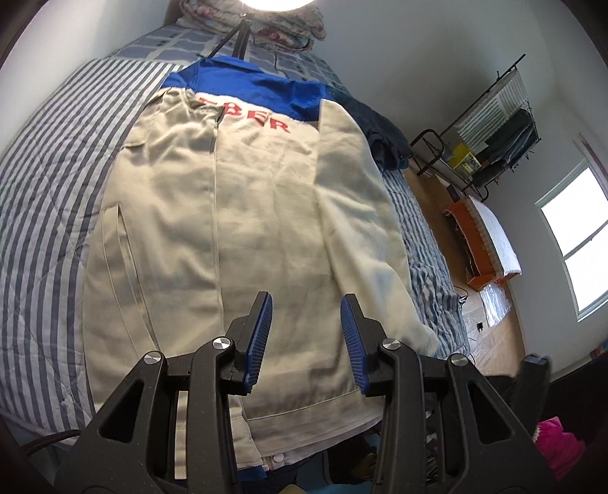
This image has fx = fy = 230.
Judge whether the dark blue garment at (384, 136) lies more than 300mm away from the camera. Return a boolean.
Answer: true
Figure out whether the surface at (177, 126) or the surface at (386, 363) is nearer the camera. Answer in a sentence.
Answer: The surface at (386, 363) sits closer.
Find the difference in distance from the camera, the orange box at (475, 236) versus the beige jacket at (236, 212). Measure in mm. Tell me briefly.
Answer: 1243mm.
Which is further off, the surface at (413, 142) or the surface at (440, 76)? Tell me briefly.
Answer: the surface at (413, 142)
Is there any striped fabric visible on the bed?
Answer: Yes, there is striped fabric on the bed.
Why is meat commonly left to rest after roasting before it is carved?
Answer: Resting helps the meat retain its juices when it is carved.
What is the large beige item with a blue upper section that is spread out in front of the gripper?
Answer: It is a garment that appears to be a jacket.
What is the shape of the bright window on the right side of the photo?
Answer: Rectangular
